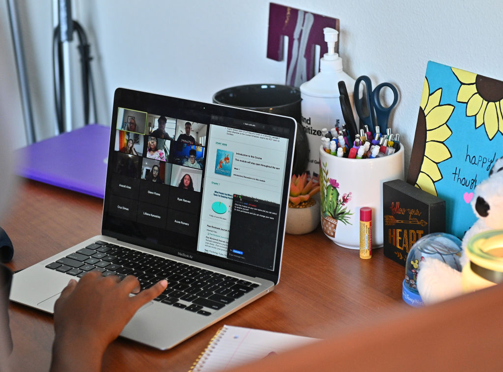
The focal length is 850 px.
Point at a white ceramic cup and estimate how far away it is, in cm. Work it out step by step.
Position in the image: (358, 197)
Edge pixels: (334, 242), (401, 145)
Size in pixels = sqrt((401 - 334)^2 + (242 - 145)^2) = 118 px
Actual size ≈ 14.4 cm
Depth = focal length * actual size / size in pixels = 850 * 14.4 / 118 = 103.7 cm
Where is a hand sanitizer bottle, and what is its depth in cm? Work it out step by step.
Position in the image: (323, 98)
Edge pixels: (311, 173), (336, 30)
Size in pixels = sqrt((336 - 311)^2 + (173 - 30)^2) = 145 px
Actual size ≈ 19.3 cm
Depth = focal length * actual size / size in pixels = 850 * 19.3 / 145 = 113.1 cm
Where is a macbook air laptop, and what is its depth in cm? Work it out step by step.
Position in the image: (181, 213)
Edge pixels: (50, 311), (266, 115)
Size in pixels = sqrt((266 - 50)^2 + (311 - 115)^2) = 292 px
Actual size ≈ 34.9 cm
Depth = focal length * actual size / size in pixels = 850 * 34.9 / 292 = 101.6 cm
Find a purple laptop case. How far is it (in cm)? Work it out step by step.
Position in the image: (69, 160)
Edge pixels: (17, 166), (107, 157)
Size in pixels = sqrt((107 - 17)^2 + (166 - 157)^2) = 90 px
Actual size ≈ 13.9 cm
Depth = focal length * actual size / size in pixels = 850 * 13.9 / 90 = 131.3 cm
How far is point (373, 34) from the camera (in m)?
1.107
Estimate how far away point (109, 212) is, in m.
1.092
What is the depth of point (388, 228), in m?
1.027
